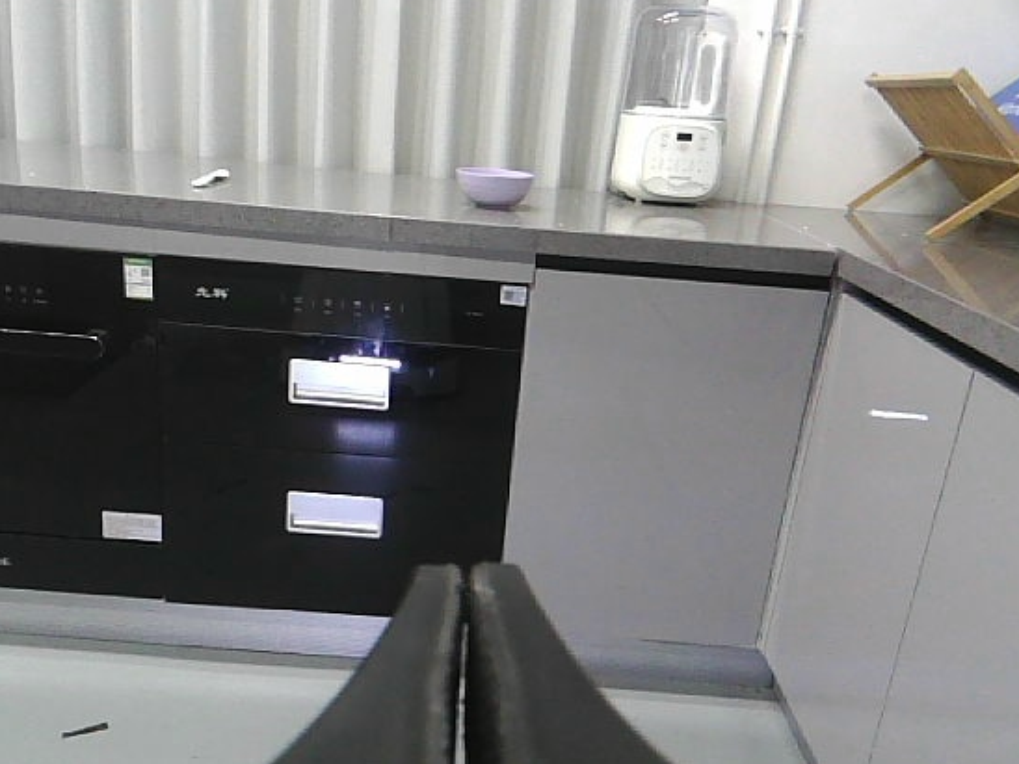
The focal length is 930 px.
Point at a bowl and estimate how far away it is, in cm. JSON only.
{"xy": [493, 188], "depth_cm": 153.4}
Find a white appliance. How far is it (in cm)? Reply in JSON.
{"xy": [670, 132], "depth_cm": 176.1}
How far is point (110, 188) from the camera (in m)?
1.450
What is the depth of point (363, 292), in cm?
145.8
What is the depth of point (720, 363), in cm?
147.6
